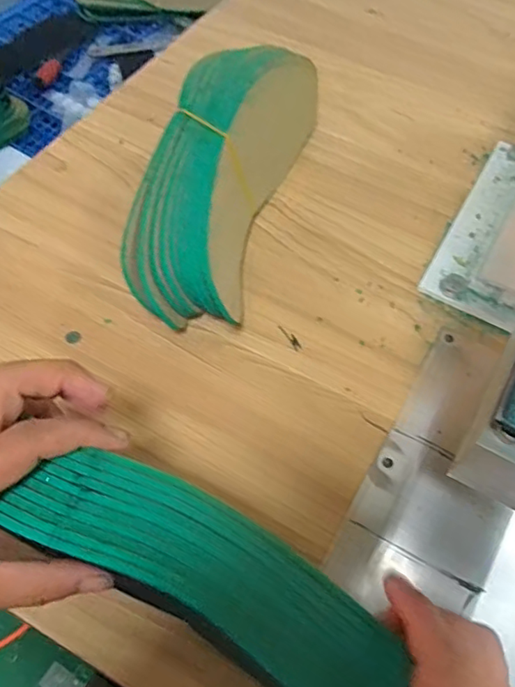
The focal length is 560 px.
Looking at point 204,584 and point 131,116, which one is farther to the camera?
point 131,116

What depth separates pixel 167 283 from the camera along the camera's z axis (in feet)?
1.207

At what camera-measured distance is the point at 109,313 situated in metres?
0.412

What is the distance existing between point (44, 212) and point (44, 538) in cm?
31.5

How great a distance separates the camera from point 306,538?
1.056 ft

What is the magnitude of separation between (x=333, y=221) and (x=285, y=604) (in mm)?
330

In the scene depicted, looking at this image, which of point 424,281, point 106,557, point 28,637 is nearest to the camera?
point 106,557

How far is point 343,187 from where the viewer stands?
0.502m

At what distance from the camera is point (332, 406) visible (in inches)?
14.88

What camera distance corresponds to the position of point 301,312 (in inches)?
16.41

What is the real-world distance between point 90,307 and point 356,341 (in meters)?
0.197

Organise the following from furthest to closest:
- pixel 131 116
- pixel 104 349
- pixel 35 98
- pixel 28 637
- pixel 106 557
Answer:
1. pixel 28 637
2. pixel 35 98
3. pixel 131 116
4. pixel 104 349
5. pixel 106 557

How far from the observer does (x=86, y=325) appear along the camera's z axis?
0.408 metres

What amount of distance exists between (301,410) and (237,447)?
0.052 m

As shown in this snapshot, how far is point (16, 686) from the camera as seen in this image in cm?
94.3

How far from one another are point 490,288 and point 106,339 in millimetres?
289

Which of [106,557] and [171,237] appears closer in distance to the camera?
[106,557]

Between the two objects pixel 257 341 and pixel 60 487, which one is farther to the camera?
pixel 257 341

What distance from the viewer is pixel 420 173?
0.511 metres

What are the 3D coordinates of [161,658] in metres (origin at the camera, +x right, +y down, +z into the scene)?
(-0.051, 0.168, 0.282)

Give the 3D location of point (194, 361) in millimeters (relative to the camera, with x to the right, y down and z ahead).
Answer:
(-44, 14, 390)

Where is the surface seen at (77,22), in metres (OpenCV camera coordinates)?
(-0.301, -0.534, 0.988)

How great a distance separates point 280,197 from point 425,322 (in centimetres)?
16.5
